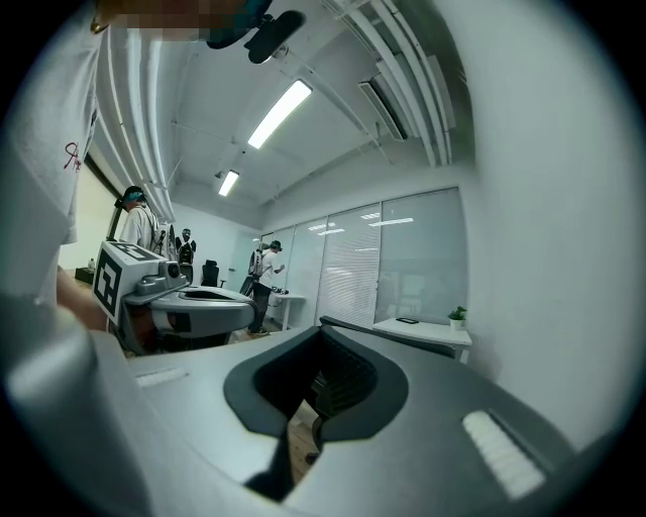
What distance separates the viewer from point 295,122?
2.039 metres

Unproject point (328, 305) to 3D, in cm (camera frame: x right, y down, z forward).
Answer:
(7.6, 87.5, 259.3)

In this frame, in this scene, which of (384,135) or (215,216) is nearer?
(384,135)

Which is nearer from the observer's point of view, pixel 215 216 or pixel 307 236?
pixel 307 236

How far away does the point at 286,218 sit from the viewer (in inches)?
164.73

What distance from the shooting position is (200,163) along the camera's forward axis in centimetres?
276.7

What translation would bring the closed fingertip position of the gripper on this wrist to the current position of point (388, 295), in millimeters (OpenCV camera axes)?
(872, 486, 1834)

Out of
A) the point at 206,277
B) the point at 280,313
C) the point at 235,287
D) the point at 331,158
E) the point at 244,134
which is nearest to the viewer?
the point at 244,134

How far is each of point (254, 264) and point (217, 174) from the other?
2.289m

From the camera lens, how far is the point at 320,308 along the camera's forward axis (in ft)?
8.842

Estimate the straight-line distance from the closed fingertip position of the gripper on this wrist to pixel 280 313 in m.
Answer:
3.446

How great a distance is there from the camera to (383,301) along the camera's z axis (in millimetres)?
1966

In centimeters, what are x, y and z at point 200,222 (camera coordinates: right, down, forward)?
(-362.7, -96.5, 369.7)

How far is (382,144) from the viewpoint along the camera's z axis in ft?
7.846

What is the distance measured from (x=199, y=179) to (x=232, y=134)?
7.512 ft

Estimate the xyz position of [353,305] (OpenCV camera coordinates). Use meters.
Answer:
(0.455, 0.769, 2.260)

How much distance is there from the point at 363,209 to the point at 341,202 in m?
0.550

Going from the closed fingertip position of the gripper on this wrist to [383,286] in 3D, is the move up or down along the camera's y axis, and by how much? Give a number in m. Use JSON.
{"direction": "down", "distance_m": 0.374}

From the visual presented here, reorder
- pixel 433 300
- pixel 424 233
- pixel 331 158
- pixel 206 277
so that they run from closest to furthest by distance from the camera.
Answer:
pixel 433 300, pixel 424 233, pixel 331 158, pixel 206 277

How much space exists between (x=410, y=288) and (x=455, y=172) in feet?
5.551

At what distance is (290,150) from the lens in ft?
8.788

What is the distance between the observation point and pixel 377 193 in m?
2.344

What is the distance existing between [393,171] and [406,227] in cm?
103.0

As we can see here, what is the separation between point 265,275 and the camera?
102.20 inches

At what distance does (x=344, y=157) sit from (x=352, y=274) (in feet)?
7.905

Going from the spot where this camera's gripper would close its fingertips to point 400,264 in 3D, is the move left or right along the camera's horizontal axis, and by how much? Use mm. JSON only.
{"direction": "right", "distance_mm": 1026}

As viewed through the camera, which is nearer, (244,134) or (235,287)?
(244,134)
